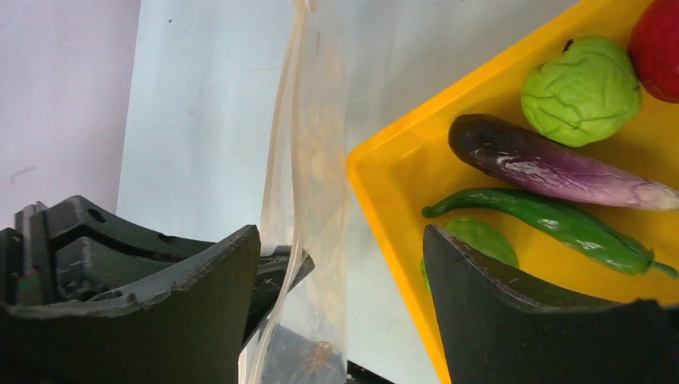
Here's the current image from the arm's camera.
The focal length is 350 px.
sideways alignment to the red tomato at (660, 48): Right 19 cm.
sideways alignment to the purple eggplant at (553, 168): Right 15 cm.
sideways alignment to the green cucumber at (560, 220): Right 16 cm.
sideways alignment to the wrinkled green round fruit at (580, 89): Right 15 cm.
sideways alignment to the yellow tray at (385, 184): Right 4 cm.
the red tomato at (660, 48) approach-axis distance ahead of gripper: 11 cm.
